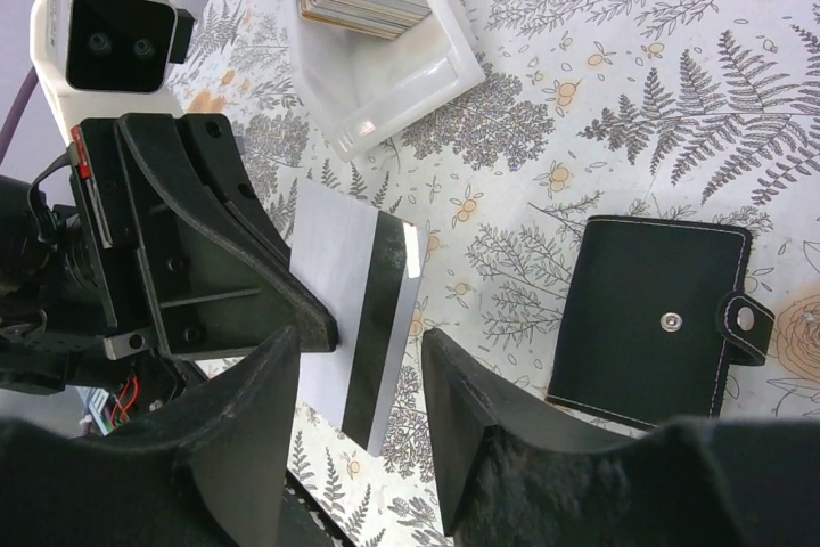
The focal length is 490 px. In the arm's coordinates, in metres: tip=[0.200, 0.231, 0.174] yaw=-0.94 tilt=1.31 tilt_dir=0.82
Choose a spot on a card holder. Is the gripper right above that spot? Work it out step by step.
Card holder: pixel (664, 324)
Going straight down, the gripper lands at: (377, 345)
Offset right in the image ≈ 0.070 m
Offset up in the image ≈ 0.028 m
Image right, in the arm's axes = (cos(yaw), sin(yaw)) = (cos(-0.94), sin(-0.94)) = (0.590, -0.808)
Image up, in the arm's axes = (-sin(yaw), cos(yaw)) = (0.808, 0.590)
Move = offset right * image right + offset up * image up = 0.070 * (0.590, -0.808) + 0.028 * (0.808, 0.590) = (0.064, -0.040) m
Target = tip + move = (0.200, 0.231) + (0.064, -0.040) = (0.264, 0.191) m
Length of the move = sqrt(0.064^2 + (-0.040)^2) = 0.075 m
Lined up (within 0.02 m)? 0.075 >= 0.02, so no
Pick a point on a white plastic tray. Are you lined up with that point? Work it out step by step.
White plastic tray: pixel (372, 82)
Going straight down, the gripper lands at: (377, 345)
Offset right in the image ≈ -0.103 m
Offset up in the image ≈ 0.277 m
Image right, in the arm's axes = (cos(yaw), sin(yaw)) = (cos(-0.94), sin(-0.94)) = (0.590, -0.808)
Image up, in the arm's axes = (-sin(yaw), cos(yaw)) = (0.808, 0.590)
Move = offset right * image right + offset up * image up = -0.103 * (0.590, -0.808) + 0.277 * (0.808, 0.590) = (0.163, 0.247) m
Target = tip + move = (0.200, 0.231) + (0.163, 0.247) = (0.363, 0.478) m
Length of the move = sqrt(0.163^2 + 0.247^2) = 0.296 m
Lined up (within 0.02 m)? 0.296 >= 0.02, so no
